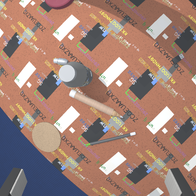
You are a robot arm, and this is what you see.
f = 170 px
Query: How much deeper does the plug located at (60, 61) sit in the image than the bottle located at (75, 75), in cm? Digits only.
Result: 12.0
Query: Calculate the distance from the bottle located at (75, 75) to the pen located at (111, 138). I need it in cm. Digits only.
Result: 21.3
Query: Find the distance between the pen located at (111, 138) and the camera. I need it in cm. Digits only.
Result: 42.4
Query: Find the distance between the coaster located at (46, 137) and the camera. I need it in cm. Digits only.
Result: 44.8
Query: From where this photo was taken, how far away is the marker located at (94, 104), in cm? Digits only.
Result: 40.9
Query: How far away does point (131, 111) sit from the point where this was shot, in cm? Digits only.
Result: 42.0
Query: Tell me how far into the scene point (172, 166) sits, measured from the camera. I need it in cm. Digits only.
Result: 42.0
